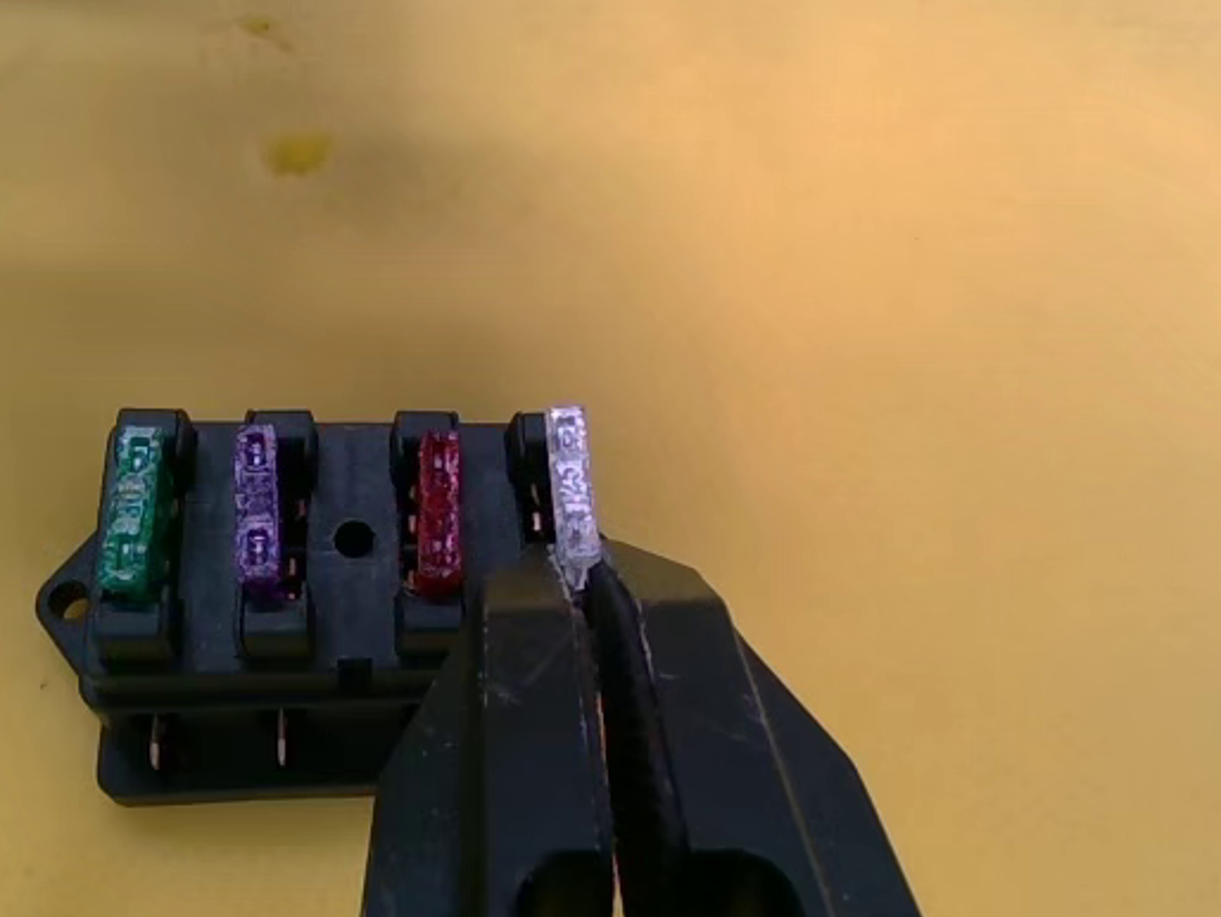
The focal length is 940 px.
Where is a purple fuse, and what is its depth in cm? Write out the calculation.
Position in the image: (255, 454)
Edges: (255, 426), (259, 601)
Size in the image = sqrt((259 - 255)^2 + (601 - 426)^2) = 175 px
Physical size ≈ 2.1 cm
Depth = focal length * physical size / size in the image = 940 * 2.1 / 175 = 11.3 cm
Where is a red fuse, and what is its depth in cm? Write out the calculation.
Position in the image: (440, 557)
Edges: (437, 433), (437, 597)
Size in the image = 597 - 433 = 164 px
Physical size ≈ 2.0 cm
Depth = focal length * physical size / size in the image = 940 * 2.0 / 164 = 11.5 cm
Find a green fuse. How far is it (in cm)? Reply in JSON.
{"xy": [129, 568], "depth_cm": 10.2}
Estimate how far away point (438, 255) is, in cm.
16.1
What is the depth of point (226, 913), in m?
0.114
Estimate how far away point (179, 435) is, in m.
0.113
